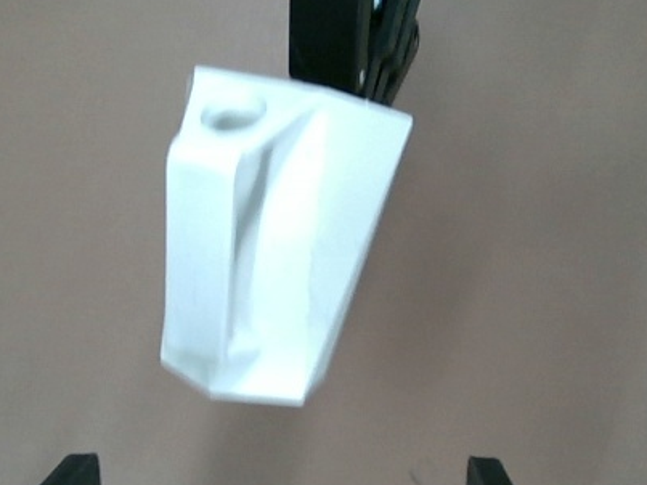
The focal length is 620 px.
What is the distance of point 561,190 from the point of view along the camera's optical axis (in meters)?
0.642

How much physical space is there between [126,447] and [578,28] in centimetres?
62.3

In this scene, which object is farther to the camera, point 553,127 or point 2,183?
point 553,127

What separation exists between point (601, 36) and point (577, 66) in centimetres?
4.7

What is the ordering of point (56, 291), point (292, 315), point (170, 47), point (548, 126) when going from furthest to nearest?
point (548, 126) > point (170, 47) > point (56, 291) > point (292, 315)

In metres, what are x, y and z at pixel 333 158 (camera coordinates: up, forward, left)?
(0.035, 0.261, -0.004)

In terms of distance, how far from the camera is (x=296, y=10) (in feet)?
0.986

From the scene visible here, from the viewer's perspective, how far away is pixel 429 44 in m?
0.642

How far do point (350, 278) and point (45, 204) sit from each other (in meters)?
0.414

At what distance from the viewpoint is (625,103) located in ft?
2.177

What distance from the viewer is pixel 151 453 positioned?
560 mm

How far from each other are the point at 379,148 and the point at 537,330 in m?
0.419

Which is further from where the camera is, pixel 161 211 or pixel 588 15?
pixel 588 15

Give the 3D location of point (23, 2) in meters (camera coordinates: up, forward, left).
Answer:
(0.228, 0.593, 0.286)

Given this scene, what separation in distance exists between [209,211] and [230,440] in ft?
1.316

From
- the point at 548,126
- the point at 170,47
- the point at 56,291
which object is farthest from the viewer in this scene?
the point at 548,126

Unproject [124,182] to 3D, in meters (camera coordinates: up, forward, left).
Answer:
(0.056, 0.586, 0.187)

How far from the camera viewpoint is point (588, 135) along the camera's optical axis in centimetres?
65.3

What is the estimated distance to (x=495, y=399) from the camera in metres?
0.607

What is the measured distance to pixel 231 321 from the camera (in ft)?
0.804

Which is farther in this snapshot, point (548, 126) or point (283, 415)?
point (548, 126)

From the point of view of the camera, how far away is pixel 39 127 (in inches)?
22.91

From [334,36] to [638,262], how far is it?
0.486 m
